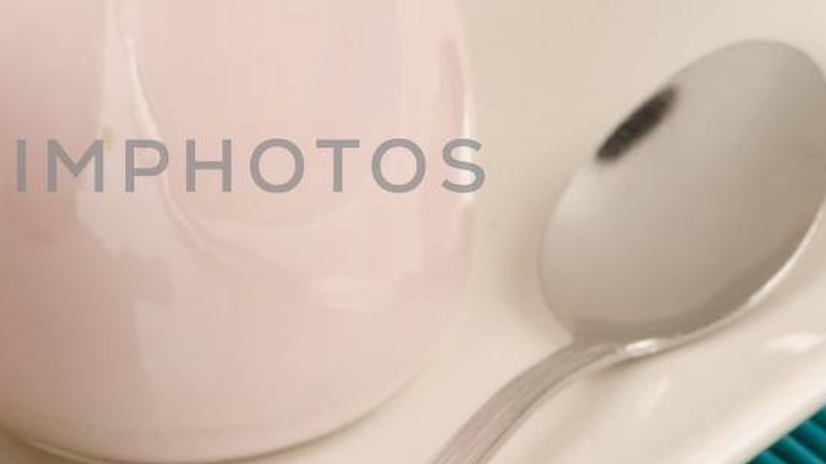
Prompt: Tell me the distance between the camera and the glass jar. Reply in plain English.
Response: 37.6 cm from the camera.

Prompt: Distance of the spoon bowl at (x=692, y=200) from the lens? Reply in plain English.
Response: Depth: 42.1 cm.

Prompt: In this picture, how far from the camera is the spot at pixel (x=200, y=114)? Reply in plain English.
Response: It's 38.0 cm away.

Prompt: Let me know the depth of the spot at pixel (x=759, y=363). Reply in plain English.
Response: It's 40.5 cm away.

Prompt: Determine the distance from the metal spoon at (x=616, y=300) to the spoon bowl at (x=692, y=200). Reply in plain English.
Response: Estimated: 1.6 cm.

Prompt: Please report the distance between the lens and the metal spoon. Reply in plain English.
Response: Its depth is about 41.3 cm.

